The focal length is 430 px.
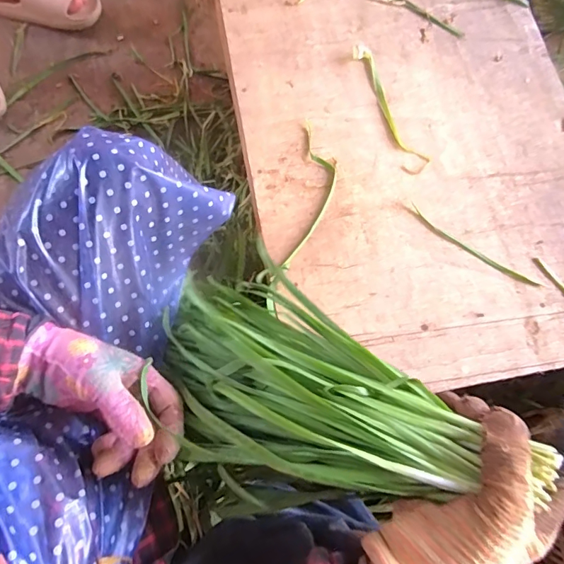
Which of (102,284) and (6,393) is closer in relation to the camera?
(6,393)

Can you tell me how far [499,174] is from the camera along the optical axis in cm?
55.5

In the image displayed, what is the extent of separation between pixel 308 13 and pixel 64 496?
24.94 inches

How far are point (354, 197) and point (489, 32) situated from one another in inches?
13.62

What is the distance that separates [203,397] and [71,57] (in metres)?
0.809

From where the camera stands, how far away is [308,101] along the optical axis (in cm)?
55.0

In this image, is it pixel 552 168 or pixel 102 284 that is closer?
pixel 102 284

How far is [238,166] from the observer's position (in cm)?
72.9

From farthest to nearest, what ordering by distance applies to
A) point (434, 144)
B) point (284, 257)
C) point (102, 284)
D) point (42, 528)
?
point (434, 144) → point (284, 257) → point (102, 284) → point (42, 528)

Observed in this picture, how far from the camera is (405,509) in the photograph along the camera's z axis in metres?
0.301

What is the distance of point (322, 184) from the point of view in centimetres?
52.5

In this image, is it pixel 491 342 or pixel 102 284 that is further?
pixel 491 342

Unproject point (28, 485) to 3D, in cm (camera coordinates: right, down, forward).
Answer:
(-18.2, 14.3, 31.6)

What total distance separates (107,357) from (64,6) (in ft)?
2.673

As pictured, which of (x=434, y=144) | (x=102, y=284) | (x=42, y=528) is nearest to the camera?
(x=42, y=528)

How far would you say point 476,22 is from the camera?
605mm

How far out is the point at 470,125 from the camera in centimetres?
56.6

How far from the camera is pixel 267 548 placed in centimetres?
36.3

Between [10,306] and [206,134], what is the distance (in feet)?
1.805

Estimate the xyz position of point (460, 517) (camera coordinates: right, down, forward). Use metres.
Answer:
(0.105, 0.137, 0.277)

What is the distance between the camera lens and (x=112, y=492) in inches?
14.24

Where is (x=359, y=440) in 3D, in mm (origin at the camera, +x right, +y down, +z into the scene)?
(51, 104, 304)

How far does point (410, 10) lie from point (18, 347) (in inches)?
25.74
